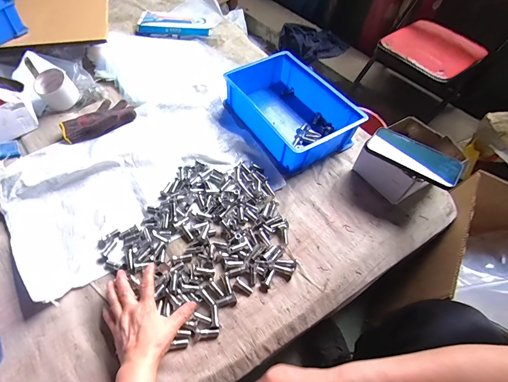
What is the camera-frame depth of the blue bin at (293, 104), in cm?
68.8
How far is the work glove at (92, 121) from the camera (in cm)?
70.8
